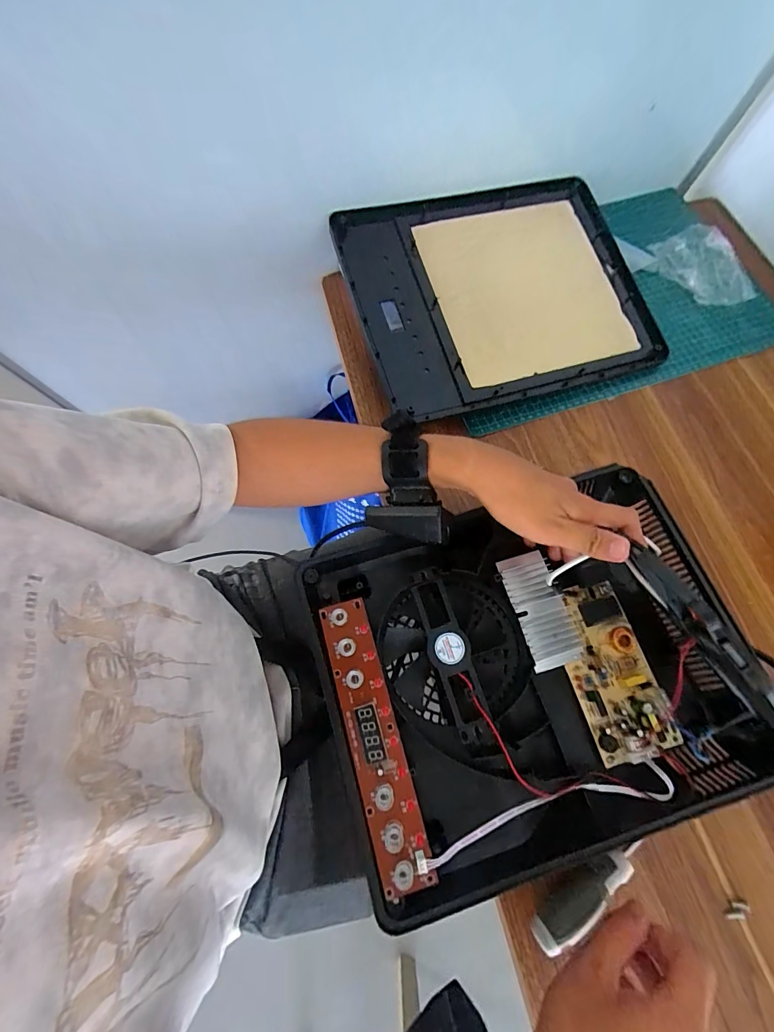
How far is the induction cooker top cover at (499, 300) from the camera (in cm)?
48.9
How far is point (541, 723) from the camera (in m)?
0.32
